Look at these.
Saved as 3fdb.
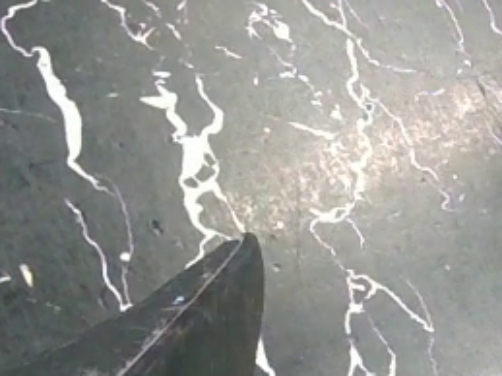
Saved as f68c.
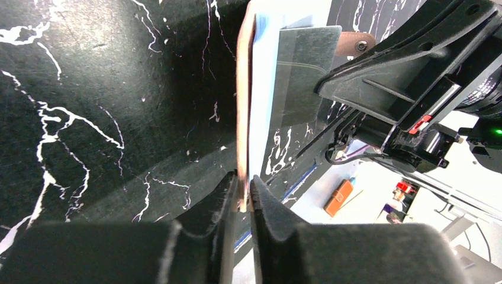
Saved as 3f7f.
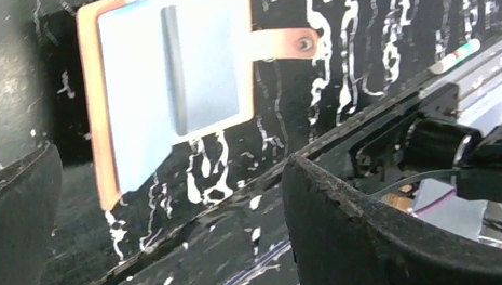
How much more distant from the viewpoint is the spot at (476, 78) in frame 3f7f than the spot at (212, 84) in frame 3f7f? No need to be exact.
Roughly 13 inches farther from the camera.
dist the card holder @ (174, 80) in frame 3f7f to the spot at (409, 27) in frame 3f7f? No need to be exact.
Around 12 inches.
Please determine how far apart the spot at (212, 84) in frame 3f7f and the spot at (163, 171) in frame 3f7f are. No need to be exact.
They're about 3 inches apart.
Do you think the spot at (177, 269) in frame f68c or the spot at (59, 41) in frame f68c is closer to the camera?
The spot at (177, 269) in frame f68c, I think.
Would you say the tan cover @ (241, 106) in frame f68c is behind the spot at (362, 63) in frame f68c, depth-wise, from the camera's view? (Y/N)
N
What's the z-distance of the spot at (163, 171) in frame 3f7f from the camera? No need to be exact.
It's roughly 12 inches from the lens.
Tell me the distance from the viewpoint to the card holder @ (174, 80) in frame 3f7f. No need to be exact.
11 inches from the camera.
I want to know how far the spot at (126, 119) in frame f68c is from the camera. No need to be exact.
Maybe 5 inches.
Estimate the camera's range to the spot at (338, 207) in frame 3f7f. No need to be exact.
4 inches or so.
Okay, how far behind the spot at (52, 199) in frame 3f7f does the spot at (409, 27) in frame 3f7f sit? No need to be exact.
Just about 14 inches.
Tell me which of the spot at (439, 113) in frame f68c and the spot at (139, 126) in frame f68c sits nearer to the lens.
It looks like the spot at (139, 126) in frame f68c is nearer.
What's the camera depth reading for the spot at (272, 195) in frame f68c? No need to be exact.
About 4 inches.
